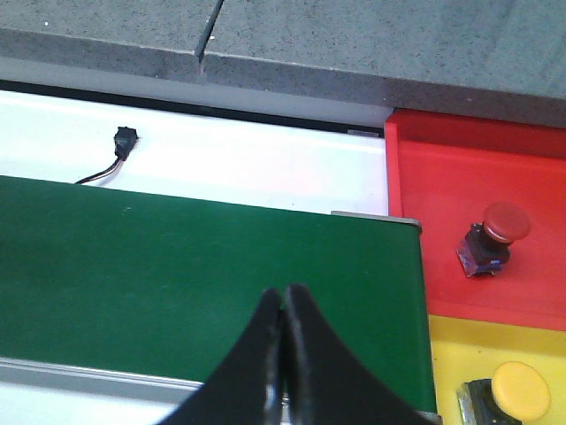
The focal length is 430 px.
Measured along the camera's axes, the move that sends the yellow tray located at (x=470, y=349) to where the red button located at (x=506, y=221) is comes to 2.5 cm right, 11.1 cm up and 1.1 cm back.
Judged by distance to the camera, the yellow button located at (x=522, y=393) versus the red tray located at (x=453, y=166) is closer.
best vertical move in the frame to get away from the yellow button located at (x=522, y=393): up
